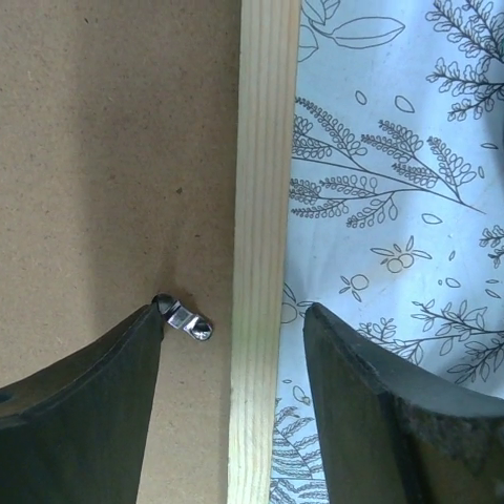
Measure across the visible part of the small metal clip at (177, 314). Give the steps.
True span ≈ 2.4 cm
Edge pixels: (153, 298), (210, 336)
Apparent span = sqrt((210 - 153)^2 + (336 - 298)^2) = 69 px
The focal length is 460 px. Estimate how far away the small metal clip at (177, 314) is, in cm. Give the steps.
Distance = focal length * true span / apparent span = 460 * 2.4 / 69 = 16.0 cm
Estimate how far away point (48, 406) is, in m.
0.067
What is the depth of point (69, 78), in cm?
14.0
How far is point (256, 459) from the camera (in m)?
0.164
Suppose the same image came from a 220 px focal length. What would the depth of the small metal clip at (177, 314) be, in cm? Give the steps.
Distance = focal length * true span / apparent span = 220 * 2.4 / 69 = 7.7 cm
